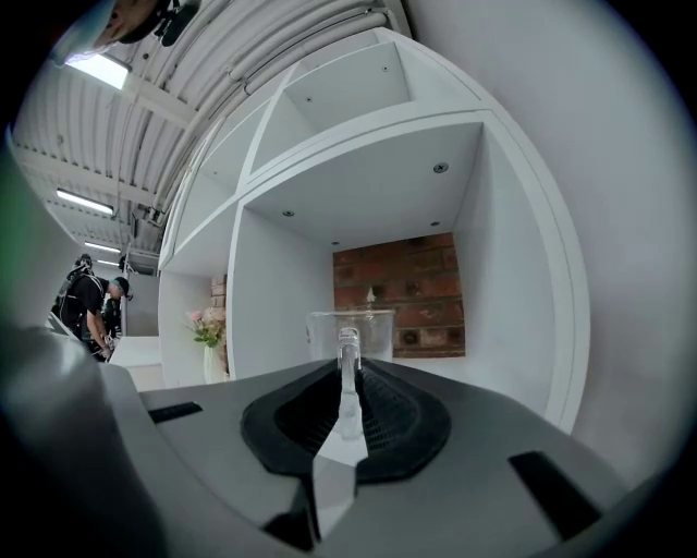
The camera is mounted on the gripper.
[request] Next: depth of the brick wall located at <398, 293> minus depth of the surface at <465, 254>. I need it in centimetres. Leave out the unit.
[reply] 17.0
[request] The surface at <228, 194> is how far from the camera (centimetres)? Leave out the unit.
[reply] 51.4
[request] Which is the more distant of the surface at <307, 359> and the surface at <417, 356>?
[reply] surface at <417, 356>
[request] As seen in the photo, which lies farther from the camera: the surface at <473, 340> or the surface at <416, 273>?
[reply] surface at <416, 273>
